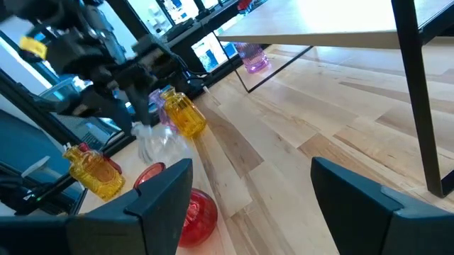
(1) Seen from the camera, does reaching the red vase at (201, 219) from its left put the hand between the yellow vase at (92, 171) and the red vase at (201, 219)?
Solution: yes
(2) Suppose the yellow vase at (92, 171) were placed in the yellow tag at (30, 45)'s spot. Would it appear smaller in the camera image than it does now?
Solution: no
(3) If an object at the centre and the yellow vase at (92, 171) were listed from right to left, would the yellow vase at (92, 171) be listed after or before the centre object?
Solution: after
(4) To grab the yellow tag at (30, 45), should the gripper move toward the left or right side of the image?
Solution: left
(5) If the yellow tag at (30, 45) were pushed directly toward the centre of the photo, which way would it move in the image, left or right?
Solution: right
